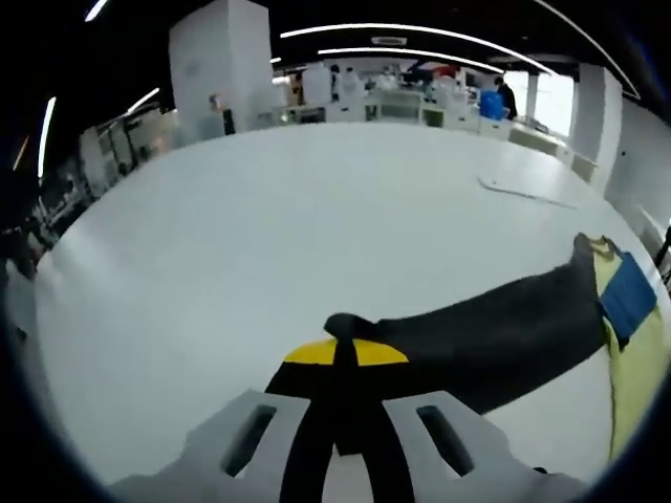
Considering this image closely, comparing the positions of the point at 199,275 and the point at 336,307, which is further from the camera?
the point at 199,275

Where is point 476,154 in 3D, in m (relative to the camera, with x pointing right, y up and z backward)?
(0.353, 0.257, -0.480)

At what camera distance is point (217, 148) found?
731 millimetres

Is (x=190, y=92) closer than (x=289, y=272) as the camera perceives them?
No

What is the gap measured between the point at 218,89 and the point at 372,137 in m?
2.623

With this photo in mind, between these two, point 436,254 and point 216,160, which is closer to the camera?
point 436,254

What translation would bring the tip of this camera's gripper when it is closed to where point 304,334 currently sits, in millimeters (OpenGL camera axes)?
(-27, -12, -31)

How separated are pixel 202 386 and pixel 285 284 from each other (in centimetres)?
12.2

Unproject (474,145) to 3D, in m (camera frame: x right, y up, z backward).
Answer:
(0.409, 0.332, -0.559)

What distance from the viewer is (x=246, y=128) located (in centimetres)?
213.5

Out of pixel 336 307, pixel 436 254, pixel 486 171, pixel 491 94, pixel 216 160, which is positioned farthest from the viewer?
pixel 491 94

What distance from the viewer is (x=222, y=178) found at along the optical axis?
0.438 meters

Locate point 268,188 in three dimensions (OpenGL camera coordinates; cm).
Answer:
(-12.9, 10.7, -35.5)

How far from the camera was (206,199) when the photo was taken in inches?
14.43

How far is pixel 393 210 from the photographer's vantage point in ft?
0.891

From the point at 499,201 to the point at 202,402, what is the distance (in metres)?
0.446

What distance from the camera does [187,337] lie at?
163mm

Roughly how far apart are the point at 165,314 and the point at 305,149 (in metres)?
0.489

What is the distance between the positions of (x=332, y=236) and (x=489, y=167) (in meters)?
0.426

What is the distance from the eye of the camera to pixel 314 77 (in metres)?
1.677

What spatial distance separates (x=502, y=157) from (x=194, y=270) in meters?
0.749

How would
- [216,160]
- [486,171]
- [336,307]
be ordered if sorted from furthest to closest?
[216,160], [486,171], [336,307]

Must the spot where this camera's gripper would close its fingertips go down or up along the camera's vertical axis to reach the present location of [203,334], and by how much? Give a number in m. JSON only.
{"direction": "down", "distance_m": 0.028}

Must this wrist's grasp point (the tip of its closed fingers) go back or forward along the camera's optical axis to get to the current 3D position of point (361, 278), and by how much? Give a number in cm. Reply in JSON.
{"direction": "forward", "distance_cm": 6.5}

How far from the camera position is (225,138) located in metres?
0.870

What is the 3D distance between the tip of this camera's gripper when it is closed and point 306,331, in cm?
4.3

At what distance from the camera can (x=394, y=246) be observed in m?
0.219
